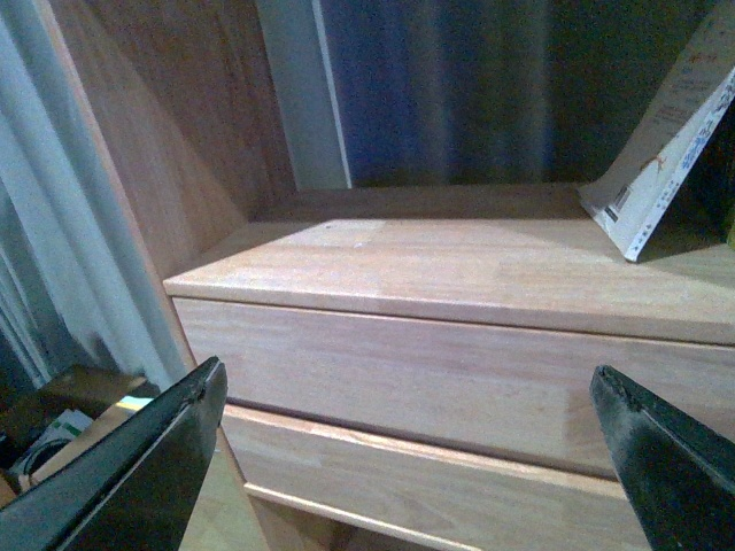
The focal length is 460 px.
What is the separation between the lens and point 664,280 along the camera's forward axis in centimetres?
34.0

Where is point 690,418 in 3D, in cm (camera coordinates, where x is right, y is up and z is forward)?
(5.9, -2.5, 8.2)

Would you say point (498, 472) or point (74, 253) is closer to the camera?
point (498, 472)

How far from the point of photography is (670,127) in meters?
0.371

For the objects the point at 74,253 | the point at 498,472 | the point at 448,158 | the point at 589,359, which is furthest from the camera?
the point at 74,253

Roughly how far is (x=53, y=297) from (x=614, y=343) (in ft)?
5.025

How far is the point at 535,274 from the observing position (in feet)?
1.241

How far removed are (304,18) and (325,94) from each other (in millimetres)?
113

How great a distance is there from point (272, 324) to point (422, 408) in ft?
0.534

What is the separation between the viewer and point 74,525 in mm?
57

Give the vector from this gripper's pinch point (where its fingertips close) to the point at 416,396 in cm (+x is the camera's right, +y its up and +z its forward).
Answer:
(3.6, -8.3, 31.7)

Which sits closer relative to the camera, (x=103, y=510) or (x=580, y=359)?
(x=103, y=510)

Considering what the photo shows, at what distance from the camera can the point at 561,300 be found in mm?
339

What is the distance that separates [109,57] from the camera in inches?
16.01

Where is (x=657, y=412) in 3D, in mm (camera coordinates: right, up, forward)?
(53, -24, 83)

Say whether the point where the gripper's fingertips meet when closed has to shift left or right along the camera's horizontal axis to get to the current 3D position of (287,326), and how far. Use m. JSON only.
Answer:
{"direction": "left", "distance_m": 0.085}

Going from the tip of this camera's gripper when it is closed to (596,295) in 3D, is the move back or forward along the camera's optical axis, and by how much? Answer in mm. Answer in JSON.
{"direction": "forward", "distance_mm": 235}

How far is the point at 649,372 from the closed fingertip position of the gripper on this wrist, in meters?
0.295

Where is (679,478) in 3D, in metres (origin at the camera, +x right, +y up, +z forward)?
(0.053, -0.033, 0.077)

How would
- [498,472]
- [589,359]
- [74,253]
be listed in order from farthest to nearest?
[74,253] > [498,472] > [589,359]

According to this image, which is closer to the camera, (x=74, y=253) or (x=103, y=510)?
(x=103, y=510)

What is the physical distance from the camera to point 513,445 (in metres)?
0.405

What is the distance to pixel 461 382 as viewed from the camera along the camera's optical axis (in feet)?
1.283

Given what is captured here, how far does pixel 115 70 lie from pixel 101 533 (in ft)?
1.512

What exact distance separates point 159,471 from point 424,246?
0.405 metres

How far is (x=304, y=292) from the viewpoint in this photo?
41.2 centimetres

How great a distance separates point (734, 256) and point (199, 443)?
42.3 centimetres
